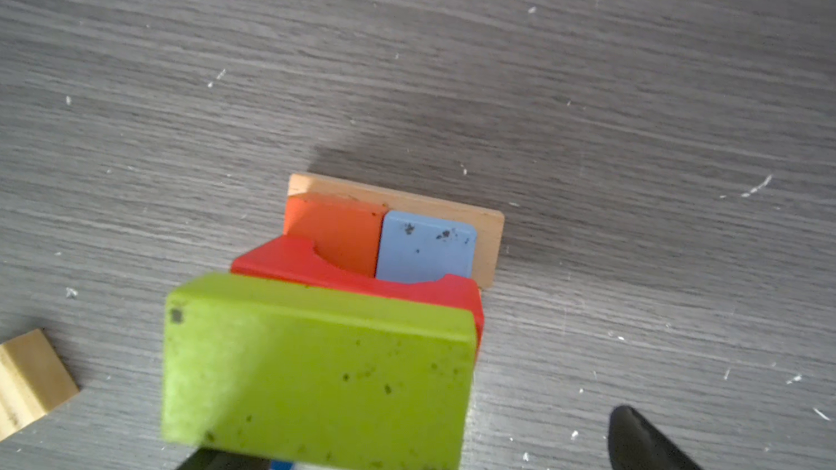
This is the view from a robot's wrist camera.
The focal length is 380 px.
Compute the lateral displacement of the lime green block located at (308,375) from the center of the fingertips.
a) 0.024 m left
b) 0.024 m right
a) 0.024 m left
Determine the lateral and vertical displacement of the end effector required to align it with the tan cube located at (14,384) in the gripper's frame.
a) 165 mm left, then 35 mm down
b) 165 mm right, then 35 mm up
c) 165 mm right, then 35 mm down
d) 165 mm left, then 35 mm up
a) 165 mm left, then 35 mm down
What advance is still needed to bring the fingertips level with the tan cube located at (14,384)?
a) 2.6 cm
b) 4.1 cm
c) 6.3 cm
b) 4.1 cm
